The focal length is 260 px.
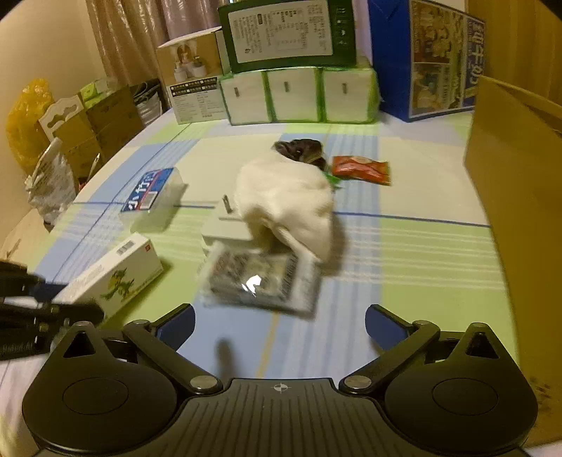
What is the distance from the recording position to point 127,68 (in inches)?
50.22

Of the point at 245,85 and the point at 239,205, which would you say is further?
the point at 245,85

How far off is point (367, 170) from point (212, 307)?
212 millimetres

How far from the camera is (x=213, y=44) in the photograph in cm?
35.0

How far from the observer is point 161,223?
0.897ft

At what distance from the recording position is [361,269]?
205mm

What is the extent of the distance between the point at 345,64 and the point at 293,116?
125 mm

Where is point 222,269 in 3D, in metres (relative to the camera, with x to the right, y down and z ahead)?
(-0.044, 0.020, 0.197)

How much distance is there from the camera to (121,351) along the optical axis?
73 mm

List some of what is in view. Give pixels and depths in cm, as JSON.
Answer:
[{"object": "blue bag", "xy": [428, 59], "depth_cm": 30.0}, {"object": "green box", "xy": [284, 33], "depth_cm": 29.8}, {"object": "desk", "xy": [421, 246], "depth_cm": 21.0}]

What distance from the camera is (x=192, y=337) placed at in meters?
0.182

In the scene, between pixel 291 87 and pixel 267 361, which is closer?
pixel 267 361

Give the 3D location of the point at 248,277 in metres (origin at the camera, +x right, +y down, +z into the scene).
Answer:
(-0.022, 0.025, 0.186)

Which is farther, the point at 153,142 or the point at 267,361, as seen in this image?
the point at 153,142

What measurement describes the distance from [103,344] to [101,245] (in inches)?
10.70

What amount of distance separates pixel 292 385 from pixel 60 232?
43.8 centimetres

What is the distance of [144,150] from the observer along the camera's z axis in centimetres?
43.5

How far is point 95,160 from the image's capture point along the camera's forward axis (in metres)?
0.896
